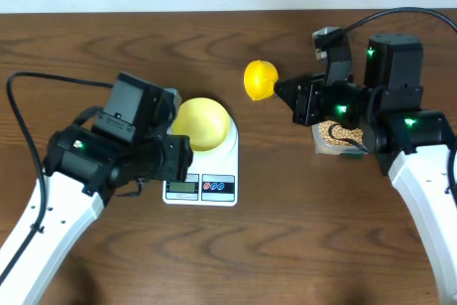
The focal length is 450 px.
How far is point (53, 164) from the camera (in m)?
0.46
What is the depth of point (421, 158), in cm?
49.0
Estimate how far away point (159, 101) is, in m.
0.54
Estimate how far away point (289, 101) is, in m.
0.71
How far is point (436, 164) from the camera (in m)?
0.48
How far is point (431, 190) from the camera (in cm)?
47.0
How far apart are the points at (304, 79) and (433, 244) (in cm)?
30.0
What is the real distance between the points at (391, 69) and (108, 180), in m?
0.36
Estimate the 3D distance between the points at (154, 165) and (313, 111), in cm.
24.3
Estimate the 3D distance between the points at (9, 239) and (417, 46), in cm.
49.8
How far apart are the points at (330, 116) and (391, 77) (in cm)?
11.5
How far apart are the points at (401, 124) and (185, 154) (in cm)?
27.2
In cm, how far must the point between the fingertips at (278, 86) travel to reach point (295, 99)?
3.9
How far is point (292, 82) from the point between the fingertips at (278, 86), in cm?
4.1
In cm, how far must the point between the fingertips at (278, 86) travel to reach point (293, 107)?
5.5
